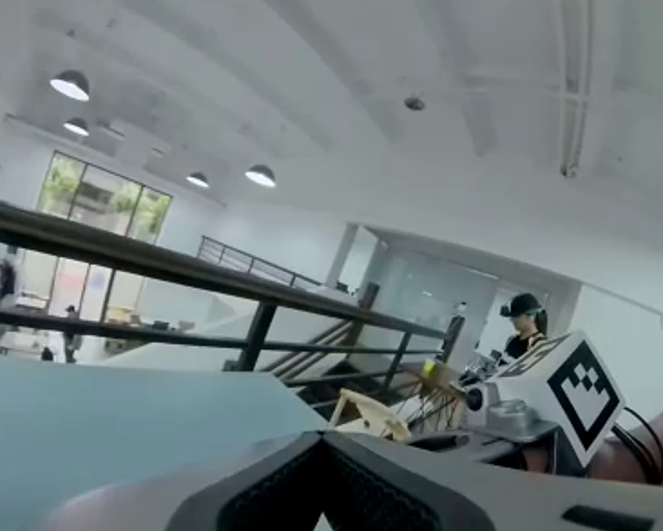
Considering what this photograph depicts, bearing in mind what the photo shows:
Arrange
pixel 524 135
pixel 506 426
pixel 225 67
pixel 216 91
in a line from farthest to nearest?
pixel 216 91
pixel 225 67
pixel 524 135
pixel 506 426

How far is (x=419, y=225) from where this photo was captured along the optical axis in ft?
14.049

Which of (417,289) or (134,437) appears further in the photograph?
(417,289)

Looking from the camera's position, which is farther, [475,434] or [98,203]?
[98,203]

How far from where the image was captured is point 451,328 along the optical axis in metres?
3.348

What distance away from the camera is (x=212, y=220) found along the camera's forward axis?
677.5 centimetres

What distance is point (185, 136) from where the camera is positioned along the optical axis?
5.796m

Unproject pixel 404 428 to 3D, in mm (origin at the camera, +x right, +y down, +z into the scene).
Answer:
(306, 656, 979)

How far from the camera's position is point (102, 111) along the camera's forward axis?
4579 millimetres

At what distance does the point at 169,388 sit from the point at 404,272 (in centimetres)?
592.3

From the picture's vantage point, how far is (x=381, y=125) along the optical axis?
421.0 cm

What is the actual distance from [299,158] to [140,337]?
20.040ft

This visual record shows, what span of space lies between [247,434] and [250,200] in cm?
678.9

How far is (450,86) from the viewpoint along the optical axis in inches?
115.85

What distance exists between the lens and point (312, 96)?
4071 millimetres

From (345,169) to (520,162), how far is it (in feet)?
10.232

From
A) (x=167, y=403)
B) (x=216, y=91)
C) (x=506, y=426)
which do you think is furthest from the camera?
(x=216, y=91)

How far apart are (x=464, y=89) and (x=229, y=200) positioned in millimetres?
5940

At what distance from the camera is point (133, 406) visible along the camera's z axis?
420 mm

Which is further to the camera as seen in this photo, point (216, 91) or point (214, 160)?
point (214, 160)

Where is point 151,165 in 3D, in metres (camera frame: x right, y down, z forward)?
(-4.327, -2.522, 5.790)

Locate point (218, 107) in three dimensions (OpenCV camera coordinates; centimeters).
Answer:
(-213.9, -309.9, 474.6)

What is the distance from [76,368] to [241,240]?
246.59 inches
